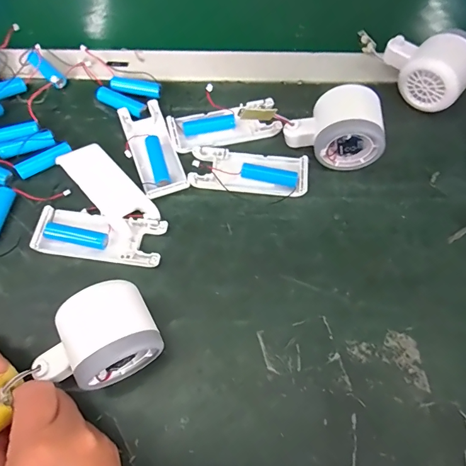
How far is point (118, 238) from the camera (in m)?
0.318
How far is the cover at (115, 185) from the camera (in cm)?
34.2
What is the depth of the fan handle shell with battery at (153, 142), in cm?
36.4
